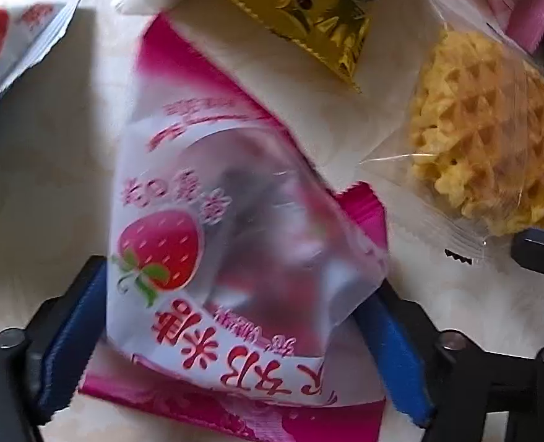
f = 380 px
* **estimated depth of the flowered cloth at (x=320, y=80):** flowered cloth not visible
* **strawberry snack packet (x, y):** (x=233, y=244)
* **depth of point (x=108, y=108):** 12.8 centimetres
